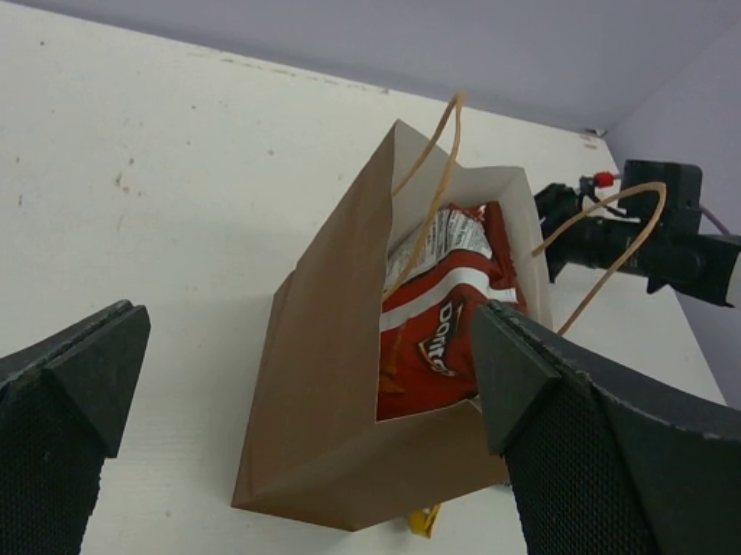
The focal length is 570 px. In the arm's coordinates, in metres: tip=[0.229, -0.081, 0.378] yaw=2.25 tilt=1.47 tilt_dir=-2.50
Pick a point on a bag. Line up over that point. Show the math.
Bag: at (319, 463)
Spot straight below the gripper: (139, 538)
Gap right in the image: about 0.077 m
Gap up in the image: about 0.021 m
Image right, in the arm's axes = (cos(yaw), sin(yaw)) = (cos(2.25), sin(2.25)) = (-0.628, 0.778)
Image up, in the arm's axes = (-sin(yaw), cos(yaw)) = (-0.778, -0.628)
Move = gap right * image right + gap up * image up = 0.077 * (-0.628, 0.778) + 0.021 * (-0.778, -0.628) = (-0.065, 0.047) m
Goal = tip + move = (0.229, -0.081) + (-0.065, 0.047) = (0.164, -0.034) m
Distance to move = sqrt((-0.065)^2 + 0.047^2) = 0.080 m
Lined up to begin with (within 0.02 m)? 0.080 >= 0.02, so no
